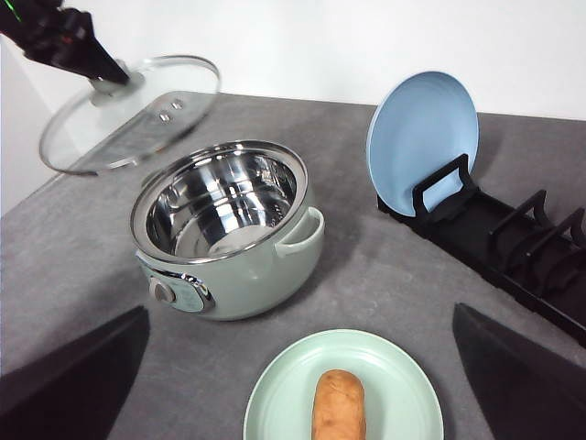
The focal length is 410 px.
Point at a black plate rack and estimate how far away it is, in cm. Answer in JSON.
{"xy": [472, 237], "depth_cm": 57.5}
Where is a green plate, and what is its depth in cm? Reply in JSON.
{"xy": [401, 403], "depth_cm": 43.8}
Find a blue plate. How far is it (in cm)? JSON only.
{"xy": [424, 124], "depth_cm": 59.8}
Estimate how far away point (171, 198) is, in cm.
59.0
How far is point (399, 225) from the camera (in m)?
0.62
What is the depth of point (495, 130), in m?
0.74
